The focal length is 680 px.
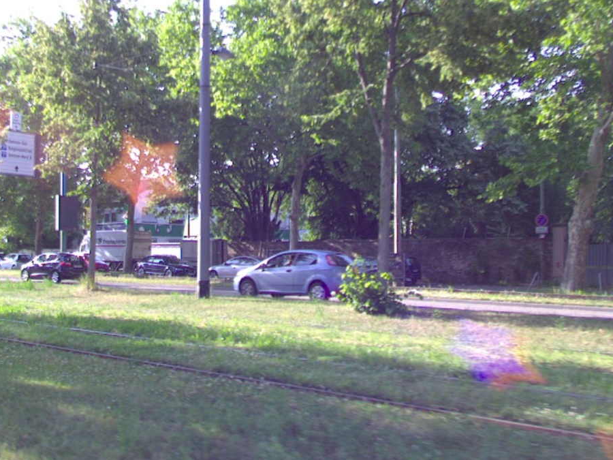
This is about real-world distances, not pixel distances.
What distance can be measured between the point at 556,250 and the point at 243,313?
25327 mm

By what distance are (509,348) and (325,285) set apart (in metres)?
9.28

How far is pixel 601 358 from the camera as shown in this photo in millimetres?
8982

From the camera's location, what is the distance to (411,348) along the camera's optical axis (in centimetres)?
971

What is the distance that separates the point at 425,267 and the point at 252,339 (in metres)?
31.9

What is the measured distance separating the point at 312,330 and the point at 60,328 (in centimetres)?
442

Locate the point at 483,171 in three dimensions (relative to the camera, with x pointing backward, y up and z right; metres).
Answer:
(-44.89, 3.60, 11.14)

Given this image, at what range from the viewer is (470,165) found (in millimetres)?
45515

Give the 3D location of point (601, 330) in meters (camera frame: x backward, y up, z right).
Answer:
(-12.45, -1.70, 5.06)

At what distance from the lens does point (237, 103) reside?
2716cm

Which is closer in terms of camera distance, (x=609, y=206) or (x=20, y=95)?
(x=20, y=95)

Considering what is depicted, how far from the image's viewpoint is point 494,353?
951 centimetres

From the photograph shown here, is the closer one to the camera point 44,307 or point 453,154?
point 44,307

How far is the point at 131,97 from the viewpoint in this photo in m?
18.4

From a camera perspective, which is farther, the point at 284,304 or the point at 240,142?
the point at 240,142

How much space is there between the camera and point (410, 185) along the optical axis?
146ft

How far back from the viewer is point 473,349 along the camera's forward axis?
977 centimetres

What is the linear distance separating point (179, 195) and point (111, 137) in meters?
32.4

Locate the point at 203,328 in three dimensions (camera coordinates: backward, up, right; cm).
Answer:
(-1155, -165, -177)

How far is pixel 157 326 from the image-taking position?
1138cm

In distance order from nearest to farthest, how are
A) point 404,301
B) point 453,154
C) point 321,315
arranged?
point 321,315 < point 404,301 < point 453,154

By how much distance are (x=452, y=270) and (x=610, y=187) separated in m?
27.6

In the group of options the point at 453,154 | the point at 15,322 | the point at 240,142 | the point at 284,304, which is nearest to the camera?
the point at 15,322
